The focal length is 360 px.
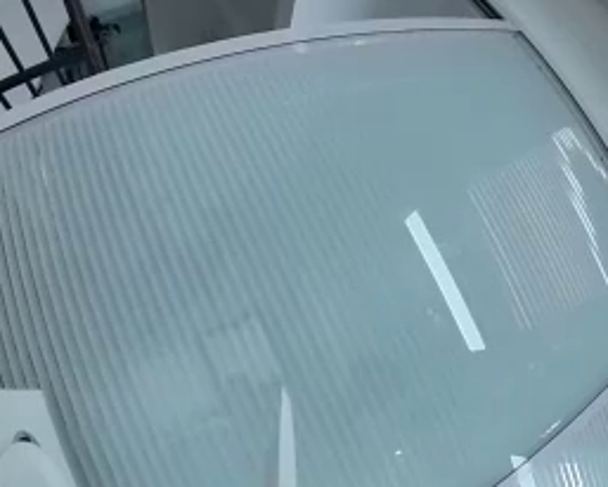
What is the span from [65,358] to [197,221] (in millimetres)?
335

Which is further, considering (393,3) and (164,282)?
(393,3)

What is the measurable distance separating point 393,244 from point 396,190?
4.97 inches

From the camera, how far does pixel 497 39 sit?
1.12 meters

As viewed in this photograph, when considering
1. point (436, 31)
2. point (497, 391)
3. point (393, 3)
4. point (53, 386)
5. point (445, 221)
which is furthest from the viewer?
point (393, 3)

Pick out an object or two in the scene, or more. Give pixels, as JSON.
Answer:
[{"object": "plate", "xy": [282, 445]}]

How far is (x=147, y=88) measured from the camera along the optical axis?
734mm

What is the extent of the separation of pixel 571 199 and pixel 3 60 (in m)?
2.73

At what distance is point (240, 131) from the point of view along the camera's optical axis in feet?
2.40

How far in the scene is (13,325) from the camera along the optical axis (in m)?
0.49

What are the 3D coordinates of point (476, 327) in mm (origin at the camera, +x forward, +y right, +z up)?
(674, 353, -160)

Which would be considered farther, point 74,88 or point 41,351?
point 74,88

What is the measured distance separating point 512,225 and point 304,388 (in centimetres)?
61.8

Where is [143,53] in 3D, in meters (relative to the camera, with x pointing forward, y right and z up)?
(3.119, -1.480, 1.871)

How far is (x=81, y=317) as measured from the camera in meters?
0.53

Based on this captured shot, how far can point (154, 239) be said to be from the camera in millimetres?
607

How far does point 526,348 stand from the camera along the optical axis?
2.243ft

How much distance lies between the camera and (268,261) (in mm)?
634
